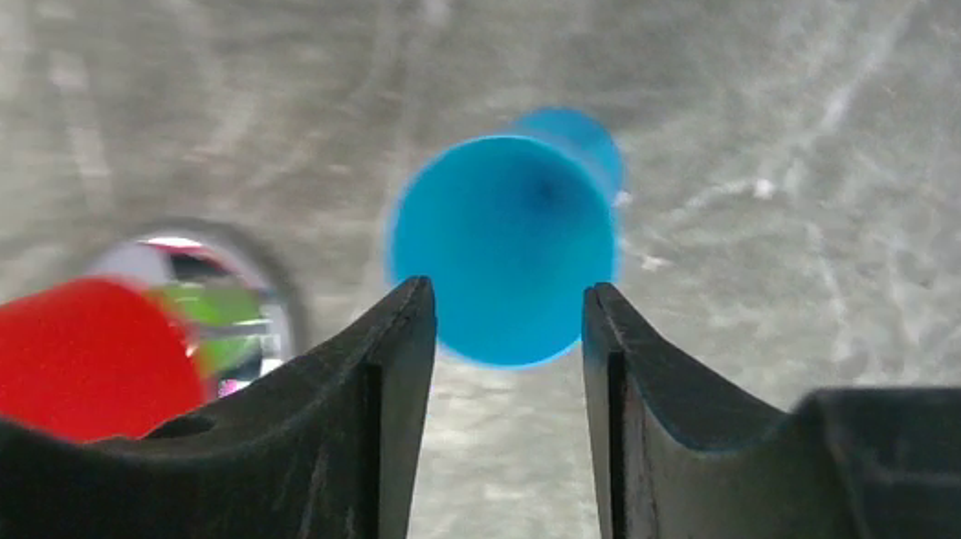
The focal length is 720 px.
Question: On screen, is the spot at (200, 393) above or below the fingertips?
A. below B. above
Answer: A

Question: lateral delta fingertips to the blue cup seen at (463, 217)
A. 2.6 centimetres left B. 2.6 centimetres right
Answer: A

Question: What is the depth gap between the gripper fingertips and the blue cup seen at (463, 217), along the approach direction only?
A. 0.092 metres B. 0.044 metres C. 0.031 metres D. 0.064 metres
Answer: A

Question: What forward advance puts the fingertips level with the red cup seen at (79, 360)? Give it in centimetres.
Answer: 2.0 centimetres.

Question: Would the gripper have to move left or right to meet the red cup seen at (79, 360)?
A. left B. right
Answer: A

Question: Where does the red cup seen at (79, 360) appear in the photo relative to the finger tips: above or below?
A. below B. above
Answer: A

